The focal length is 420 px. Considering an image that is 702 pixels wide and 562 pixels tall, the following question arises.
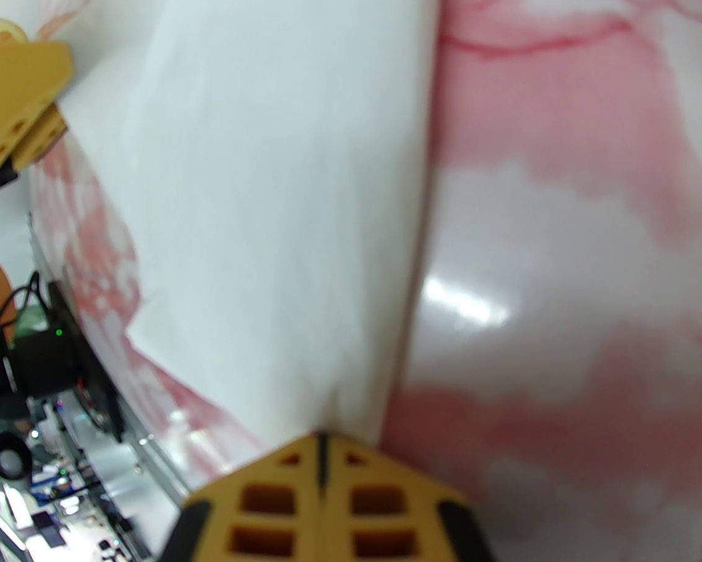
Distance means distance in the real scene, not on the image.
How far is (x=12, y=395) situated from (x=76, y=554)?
13.366 feet

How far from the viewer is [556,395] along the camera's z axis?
0.059 meters

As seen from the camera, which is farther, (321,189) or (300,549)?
(321,189)

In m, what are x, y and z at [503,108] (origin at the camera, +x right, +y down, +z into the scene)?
(0.023, -0.025, 0.054)

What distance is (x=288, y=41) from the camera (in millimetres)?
71

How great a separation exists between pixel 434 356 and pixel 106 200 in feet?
0.559

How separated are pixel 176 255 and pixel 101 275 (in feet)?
0.419

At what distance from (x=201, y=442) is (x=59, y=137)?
0.497 ft

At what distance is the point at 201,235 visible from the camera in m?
0.103

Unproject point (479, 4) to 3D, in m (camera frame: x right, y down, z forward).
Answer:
(0.021, -0.042, 0.050)

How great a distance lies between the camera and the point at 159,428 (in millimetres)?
200

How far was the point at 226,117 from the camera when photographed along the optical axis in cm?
8.6

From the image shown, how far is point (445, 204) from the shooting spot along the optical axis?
6.4 cm

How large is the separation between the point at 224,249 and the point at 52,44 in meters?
0.095

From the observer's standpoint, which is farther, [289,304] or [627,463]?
[289,304]

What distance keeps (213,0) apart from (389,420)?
106 mm

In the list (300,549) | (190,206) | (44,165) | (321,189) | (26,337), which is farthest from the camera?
(44,165)

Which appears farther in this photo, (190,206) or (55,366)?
(55,366)

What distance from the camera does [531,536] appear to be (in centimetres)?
6.7

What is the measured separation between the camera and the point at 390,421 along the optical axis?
0.276 ft

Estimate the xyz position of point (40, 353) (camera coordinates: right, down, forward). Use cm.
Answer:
(-26.2, 6.7, 27.0)

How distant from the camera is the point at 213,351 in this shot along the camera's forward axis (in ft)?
0.373

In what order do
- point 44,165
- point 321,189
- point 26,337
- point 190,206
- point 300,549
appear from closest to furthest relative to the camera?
point 300,549
point 321,189
point 190,206
point 26,337
point 44,165
